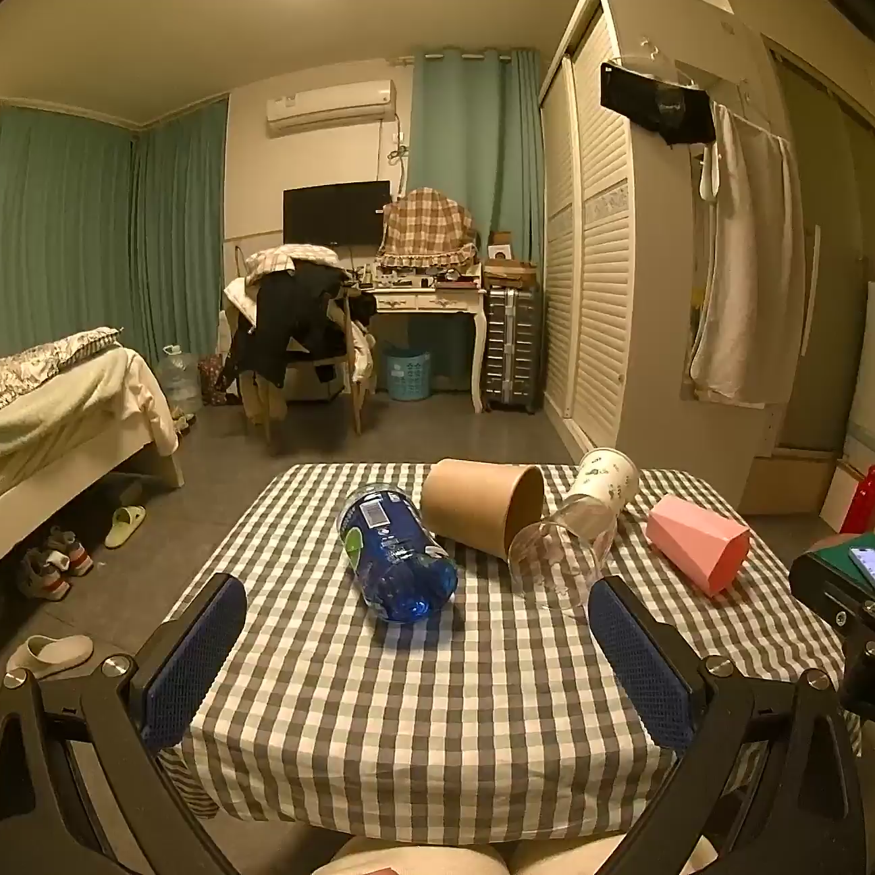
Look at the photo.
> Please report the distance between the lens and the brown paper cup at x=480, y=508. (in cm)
32.4 cm.
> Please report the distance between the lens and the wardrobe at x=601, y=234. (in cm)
135.0 cm.
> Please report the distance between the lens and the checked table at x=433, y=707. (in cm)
22.0 cm.
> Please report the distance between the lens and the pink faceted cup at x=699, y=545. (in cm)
28.3 cm.
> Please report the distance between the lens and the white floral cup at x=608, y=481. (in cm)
36.7 cm.
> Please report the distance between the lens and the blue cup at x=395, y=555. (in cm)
26.7 cm.
